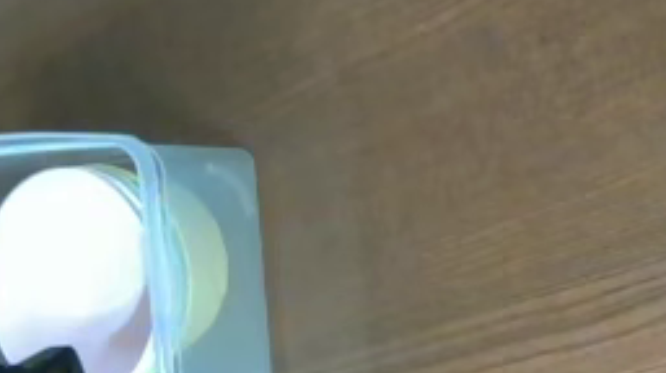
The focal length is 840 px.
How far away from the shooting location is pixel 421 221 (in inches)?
17.38

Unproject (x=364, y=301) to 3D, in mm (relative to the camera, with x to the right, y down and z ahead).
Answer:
(19, 60, 462)

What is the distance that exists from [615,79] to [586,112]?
2.1cm

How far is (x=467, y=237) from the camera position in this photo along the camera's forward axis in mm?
429

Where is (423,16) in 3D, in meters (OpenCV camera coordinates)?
(0.047, -0.088, 0.431)

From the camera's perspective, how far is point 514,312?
419mm

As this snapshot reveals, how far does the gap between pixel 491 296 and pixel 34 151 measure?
241mm

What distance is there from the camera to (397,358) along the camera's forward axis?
1.492 ft

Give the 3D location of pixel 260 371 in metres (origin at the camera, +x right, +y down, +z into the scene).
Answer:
(-0.036, 0.099, 0.488)

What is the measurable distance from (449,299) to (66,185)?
0.20 metres

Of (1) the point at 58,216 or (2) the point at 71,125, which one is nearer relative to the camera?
(1) the point at 58,216

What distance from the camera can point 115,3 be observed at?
1.756 ft

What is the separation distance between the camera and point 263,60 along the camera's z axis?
48.4cm

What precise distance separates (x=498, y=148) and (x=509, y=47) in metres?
0.05

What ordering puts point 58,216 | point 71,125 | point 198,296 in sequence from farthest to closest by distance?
point 71,125, point 58,216, point 198,296

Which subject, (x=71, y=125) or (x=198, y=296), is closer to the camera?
(x=198, y=296)

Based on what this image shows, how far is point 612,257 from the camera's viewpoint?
0.39m

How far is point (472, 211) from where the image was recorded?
426mm

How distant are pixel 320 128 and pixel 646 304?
0.20 meters

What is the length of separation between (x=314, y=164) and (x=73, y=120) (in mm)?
175

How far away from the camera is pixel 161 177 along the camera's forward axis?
0.41 m

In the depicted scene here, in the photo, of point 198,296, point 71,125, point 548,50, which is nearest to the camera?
point 548,50
